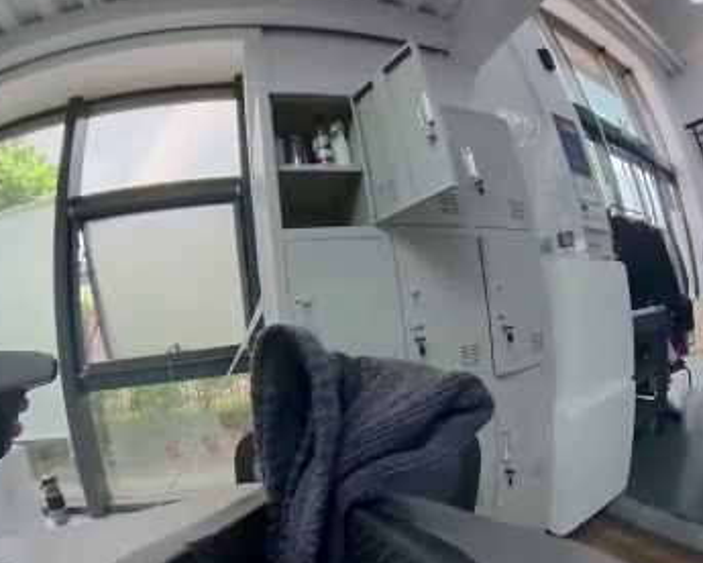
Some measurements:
Prompt: What depth does the camera see the spot at (x=80, y=229) at (metres)? Format: JSON
Response: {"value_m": 1.23}

Prompt: What is the distance between the camera and the spot at (x=37, y=459) (metres)? Format: JSON
Response: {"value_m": 0.92}

Prompt: Where along the depth axis is the spot at (x=325, y=174), counting from the camera (metres)? Format: JSON
Response: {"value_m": 0.92}

Prompt: The spot at (x=219, y=245) or the spot at (x=461, y=103), farther from camera? Format: JSON
Response: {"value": "spot at (x=461, y=103)"}

Prompt: What depth would a depth sensor at the camera report for the spot at (x=41, y=457) (metres)? Format: JSON
Response: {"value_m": 0.94}

Prompt: For the log: distance between the spot at (x=80, y=229) and the spot at (x=461, y=103) (metres)? Format: JSON
Response: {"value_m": 2.22}

Prompt: For this image, determine the depth of the spot at (x=72, y=164). In metres, please. Format: JSON
Response: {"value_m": 1.22}

Prompt: Say how far the spot at (x=219, y=245) is from the spot at (x=41, y=457). In metres, please. Format: JSON
Response: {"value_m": 1.48}

